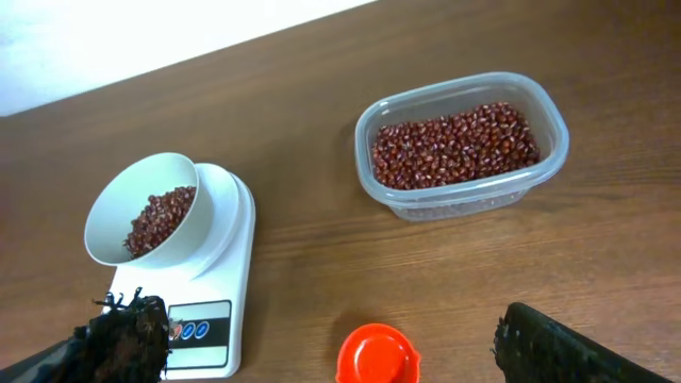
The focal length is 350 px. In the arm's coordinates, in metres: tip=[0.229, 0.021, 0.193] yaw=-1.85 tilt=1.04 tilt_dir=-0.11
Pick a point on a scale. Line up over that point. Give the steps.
Scale: pixel (230, 230)
Going straight down, the gripper lands: below the picture
Error right in the picture ~ -0.157 m
Error up in the picture ~ 0.132 m
Picture right, in the arm's axes = (cos(yaw), sin(yaw)) = (cos(-1.85), sin(-1.85)) = (-0.276, -0.961)
Picture up, in the arm's axes = (-sin(yaw), cos(yaw)) = (0.961, -0.276)
Move = error right * picture right + error up * picture up = -0.157 * (-0.276, -0.961) + 0.132 * (0.961, -0.276) = (0.170, 0.114) m
Goal = tip + move = (0.229, 0.021) + (0.170, 0.114) = (0.399, 0.135) m
Length of the move = sqrt(0.170**2 + 0.114**2) = 0.205 m
Lined up before the move (within 0.02 m)? 0.205 >= 0.02, so no
